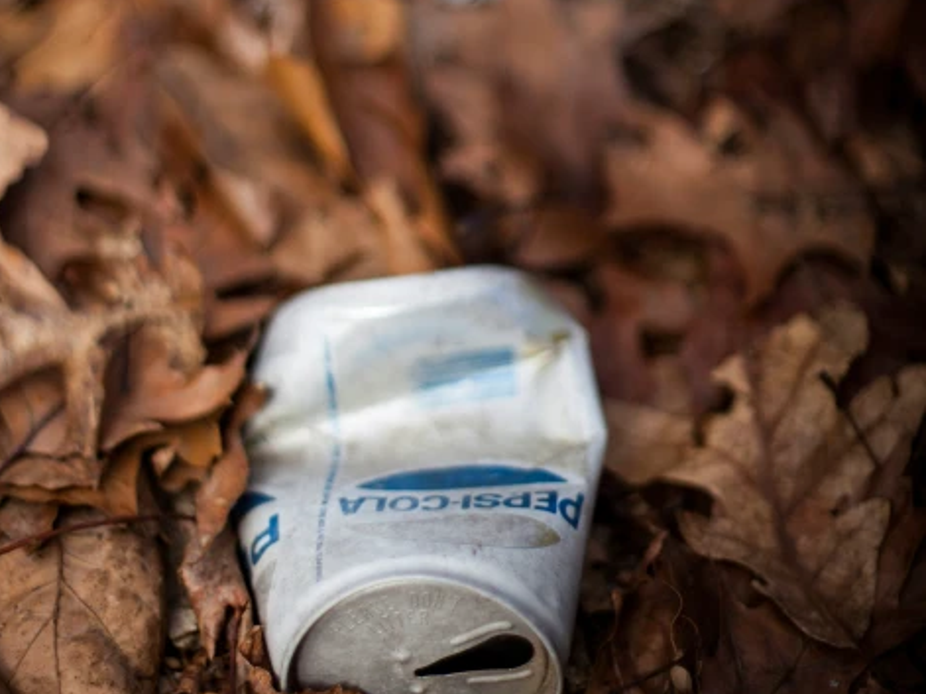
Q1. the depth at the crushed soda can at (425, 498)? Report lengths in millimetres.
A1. Approx. 295 millimetres

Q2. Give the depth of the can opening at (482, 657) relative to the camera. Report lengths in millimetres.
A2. Approx. 289 millimetres

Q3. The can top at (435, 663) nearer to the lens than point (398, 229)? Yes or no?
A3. Yes

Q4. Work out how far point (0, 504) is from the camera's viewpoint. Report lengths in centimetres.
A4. Approx. 30.1 centimetres

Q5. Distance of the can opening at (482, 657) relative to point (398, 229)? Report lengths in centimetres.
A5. Approx. 12.3 centimetres

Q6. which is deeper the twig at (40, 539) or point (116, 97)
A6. Point (116, 97)

